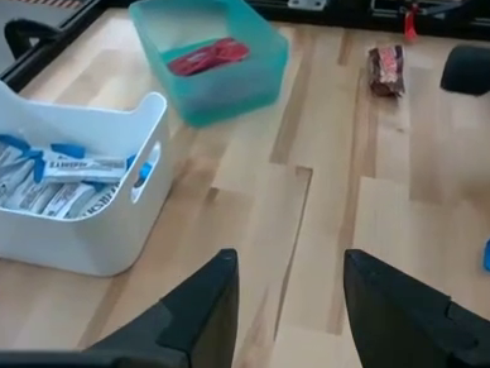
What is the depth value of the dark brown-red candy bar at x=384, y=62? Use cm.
46.5 centimeters
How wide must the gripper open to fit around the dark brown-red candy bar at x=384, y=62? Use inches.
1.5 inches
